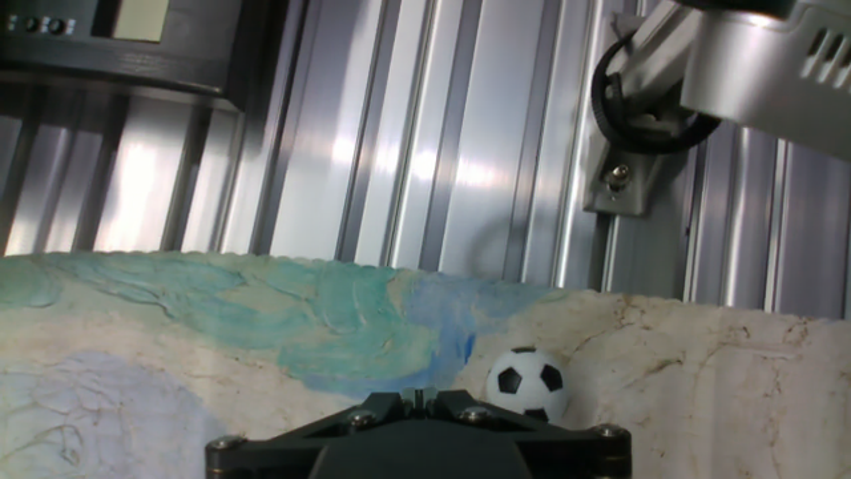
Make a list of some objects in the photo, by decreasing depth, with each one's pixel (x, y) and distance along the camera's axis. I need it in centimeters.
- black and white ball: [524, 381], 24.1 cm
- black electronic device: [206, 52], 23.6 cm

